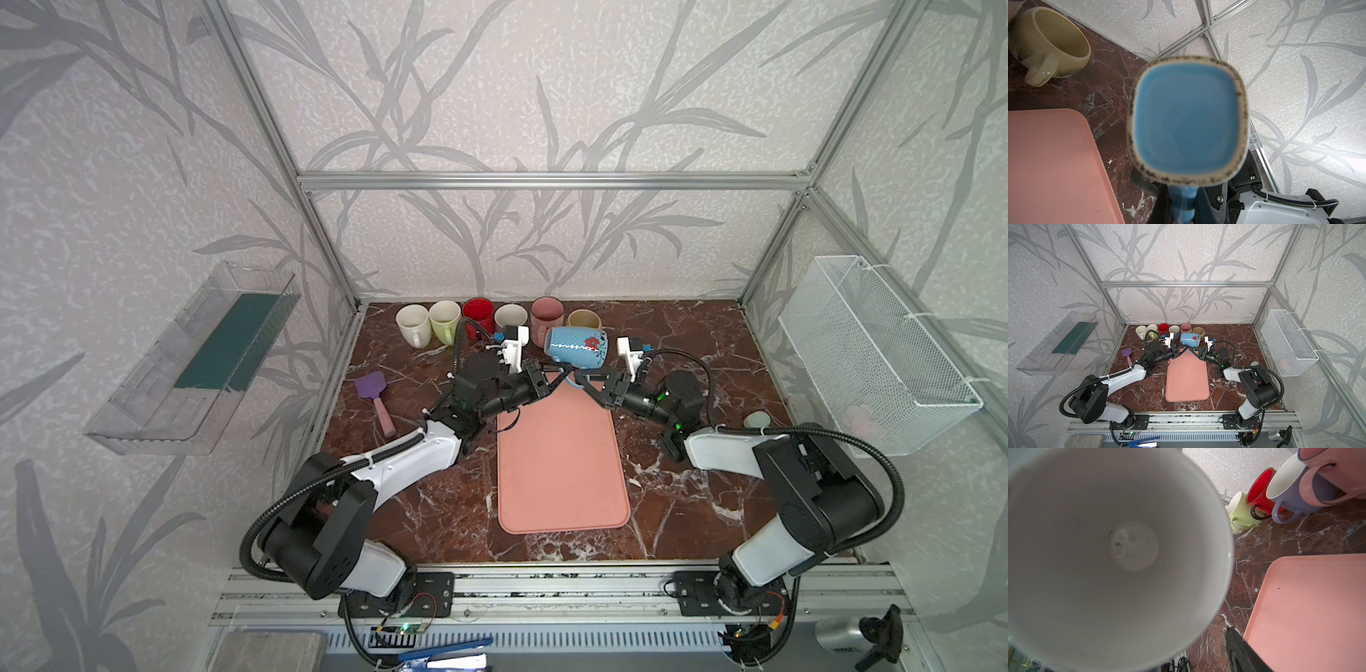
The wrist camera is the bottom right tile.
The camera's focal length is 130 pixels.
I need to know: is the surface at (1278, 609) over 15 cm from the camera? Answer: Yes
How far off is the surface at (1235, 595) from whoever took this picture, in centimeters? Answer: The camera is 39.3 cm from the surface at (1235, 595).
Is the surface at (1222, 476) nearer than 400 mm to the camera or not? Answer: No
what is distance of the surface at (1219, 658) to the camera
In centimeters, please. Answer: Its depth is about 35.2 cm.
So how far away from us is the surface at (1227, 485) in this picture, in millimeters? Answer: Approximately 616 mm.
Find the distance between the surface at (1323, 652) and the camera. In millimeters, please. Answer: The camera is 171 mm from the surface at (1323, 652).
